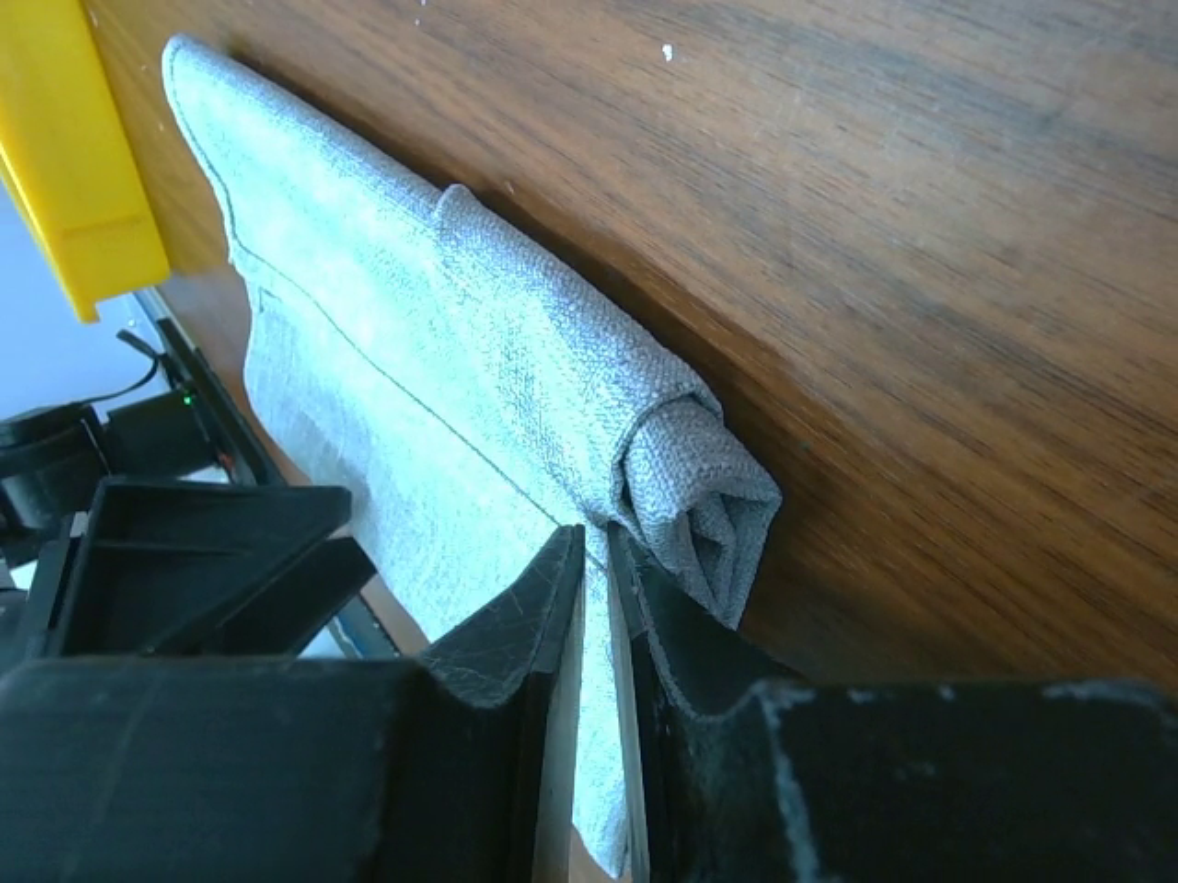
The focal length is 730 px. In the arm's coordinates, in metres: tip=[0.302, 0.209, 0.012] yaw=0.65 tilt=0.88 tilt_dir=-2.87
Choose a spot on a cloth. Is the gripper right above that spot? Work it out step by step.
Cloth: at (438, 372)
Where the gripper would land: (597, 540)
Offset right in the image: about -0.062 m
Offset up in the image: about 0.014 m
Image right, in the arm's axes = (cos(yaw), sin(yaw)) = (cos(0.65), sin(0.65)) = (0.796, 0.605)
Image up, in the arm's axes = (-sin(yaw), cos(yaw)) = (-0.605, 0.796)
Move = offset right * image right + offset up * image up = -0.062 * (0.796, 0.605) + 0.014 * (-0.605, 0.796) = (-0.058, -0.026) m
Goal = tip + move = (0.302, 0.209) + (-0.058, -0.026) = (0.244, 0.183) m
Distance to move = sqrt((-0.058)^2 + (-0.026)^2) = 0.064 m
Lined up (within 0.02 m)? 0.064 >= 0.02, so no
